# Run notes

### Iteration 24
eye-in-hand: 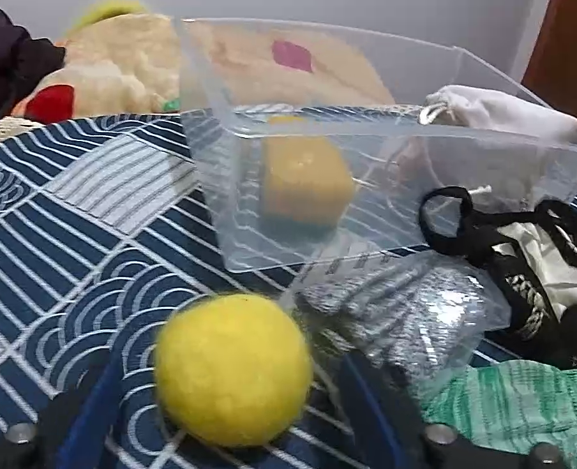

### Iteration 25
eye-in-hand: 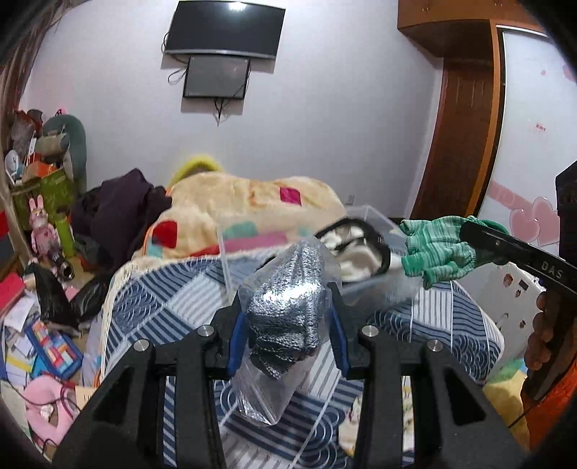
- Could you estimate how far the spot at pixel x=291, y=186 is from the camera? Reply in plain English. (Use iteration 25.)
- The distance from the camera to the spot at pixel x=291, y=186 is 86.2 centimetres.
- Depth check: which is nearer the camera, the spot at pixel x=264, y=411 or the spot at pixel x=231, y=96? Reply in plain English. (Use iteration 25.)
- Looking at the spot at pixel x=264, y=411 and the spot at pixel x=231, y=96, the camera sits closer to the spot at pixel x=264, y=411.
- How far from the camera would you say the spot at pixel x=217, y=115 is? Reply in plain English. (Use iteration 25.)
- Measured from the camera, the spot at pixel x=217, y=115 is 127.2 centimetres away.
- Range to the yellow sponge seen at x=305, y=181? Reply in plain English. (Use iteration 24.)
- Relative to the camera, the yellow sponge seen at x=305, y=181 sits at a depth of 14.5 centimetres.
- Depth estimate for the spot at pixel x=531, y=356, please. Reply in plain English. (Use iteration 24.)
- The distance from the camera to the spot at pixel x=531, y=356 is 15.7 centimetres.
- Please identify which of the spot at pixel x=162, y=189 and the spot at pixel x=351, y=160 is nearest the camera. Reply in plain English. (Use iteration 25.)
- In the depth comparison of the spot at pixel x=162, y=189 and the spot at pixel x=351, y=160, the closer one is the spot at pixel x=162, y=189.
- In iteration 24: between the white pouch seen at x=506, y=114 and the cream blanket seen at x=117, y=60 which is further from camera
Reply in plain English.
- Of the white pouch seen at x=506, y=114 and the cream blanket seen at x=117, y=60, the more remote from the camera is the cream blanket.
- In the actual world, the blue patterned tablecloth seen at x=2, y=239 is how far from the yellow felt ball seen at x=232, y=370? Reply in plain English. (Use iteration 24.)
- The distance of the blue patterned tablecloth seen at x=2, y=239 from the yellow felt ball seen at x=232, y=370 is about 14.5 centimetres.
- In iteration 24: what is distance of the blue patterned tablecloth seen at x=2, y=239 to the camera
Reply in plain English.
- The distance from the camera to the blue patterned tablecloth seen at x=2, y=239 is 15.9 centimetres.
